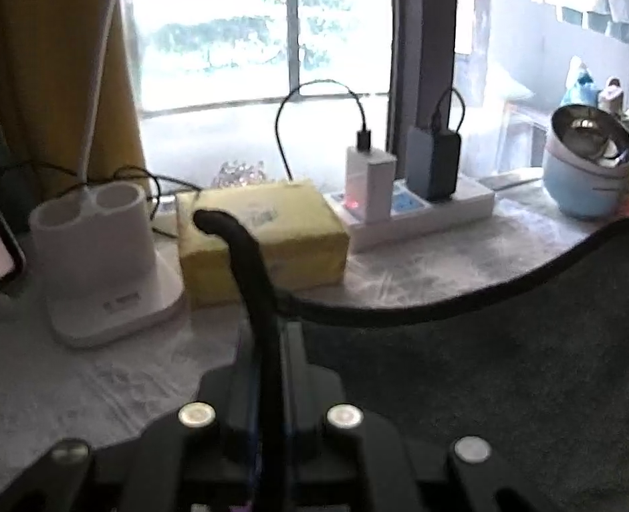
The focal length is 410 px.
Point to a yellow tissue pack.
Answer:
(270, 237)

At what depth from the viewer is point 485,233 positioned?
39.7cm

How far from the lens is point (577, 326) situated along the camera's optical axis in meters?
0.164

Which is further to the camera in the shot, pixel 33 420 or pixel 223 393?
pixel 33 420

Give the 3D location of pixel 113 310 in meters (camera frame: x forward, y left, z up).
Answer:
(0.259, 0.139, -0.039)

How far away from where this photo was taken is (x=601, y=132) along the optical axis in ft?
1.324

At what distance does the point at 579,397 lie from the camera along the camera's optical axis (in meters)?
0.137

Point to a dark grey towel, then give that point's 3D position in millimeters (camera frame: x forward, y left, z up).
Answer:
[524, 378], at (144, -85, -49)

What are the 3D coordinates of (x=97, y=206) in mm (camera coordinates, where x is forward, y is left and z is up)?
(263, 154, 35)

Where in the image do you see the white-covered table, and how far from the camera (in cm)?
(3,405), 18.5 cm

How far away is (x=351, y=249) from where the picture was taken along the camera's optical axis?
1.177ft

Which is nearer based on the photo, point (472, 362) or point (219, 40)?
point (472, 362)

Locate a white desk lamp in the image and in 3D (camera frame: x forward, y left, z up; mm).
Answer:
(109, 271), at (271, 147, -12)

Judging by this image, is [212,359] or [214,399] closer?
[214,399]

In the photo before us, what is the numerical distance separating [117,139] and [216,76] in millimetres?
191

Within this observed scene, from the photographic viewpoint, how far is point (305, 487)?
0.214 feet

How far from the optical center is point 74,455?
0.198 feet

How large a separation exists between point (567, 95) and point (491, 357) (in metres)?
0.502

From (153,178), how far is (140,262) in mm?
108

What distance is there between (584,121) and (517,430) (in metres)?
0.448

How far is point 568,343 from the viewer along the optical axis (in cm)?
15.7
